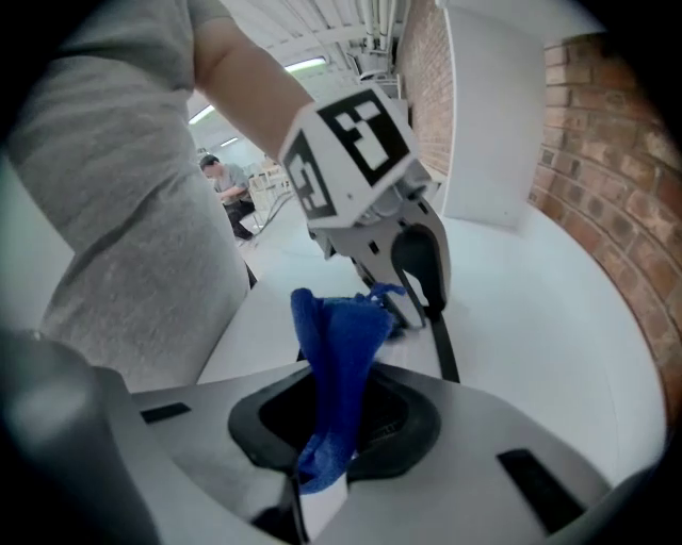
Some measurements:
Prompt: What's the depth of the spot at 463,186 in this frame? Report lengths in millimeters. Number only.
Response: 297

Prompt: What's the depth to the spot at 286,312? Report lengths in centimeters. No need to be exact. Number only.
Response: 20

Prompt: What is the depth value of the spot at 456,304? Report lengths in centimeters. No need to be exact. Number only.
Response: 18

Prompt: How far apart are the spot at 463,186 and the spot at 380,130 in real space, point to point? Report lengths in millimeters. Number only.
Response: 367

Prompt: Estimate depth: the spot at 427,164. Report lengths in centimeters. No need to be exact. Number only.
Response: 116

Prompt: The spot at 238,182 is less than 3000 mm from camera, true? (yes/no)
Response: yes

